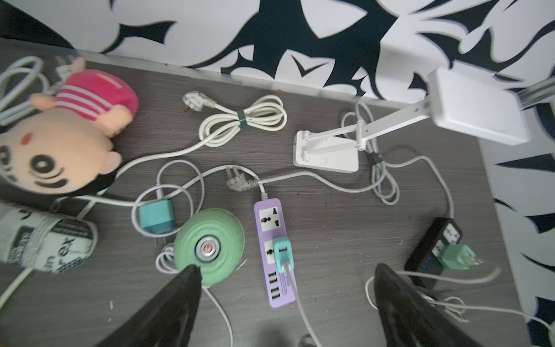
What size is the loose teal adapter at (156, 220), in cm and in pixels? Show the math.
True size ≈ 4.7 cm
Opposite edges: (155, 202), (158, 234)
Apparent size = √((158 − 155)² + (234 − 202)²) = 32 px
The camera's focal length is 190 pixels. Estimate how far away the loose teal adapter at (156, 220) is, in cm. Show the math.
Distance = focal length × true size ÷ apparent size = 190 × 4.7 ÷ 32 = 27.9 cm
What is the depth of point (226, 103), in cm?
40.5
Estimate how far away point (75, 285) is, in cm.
27.7
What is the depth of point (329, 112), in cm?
46.9
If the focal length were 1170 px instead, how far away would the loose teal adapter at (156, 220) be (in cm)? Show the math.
Distance = focal length × true size ÷ apparent size = 1170 × 4.7 ÷ 32 = 171.8 cm
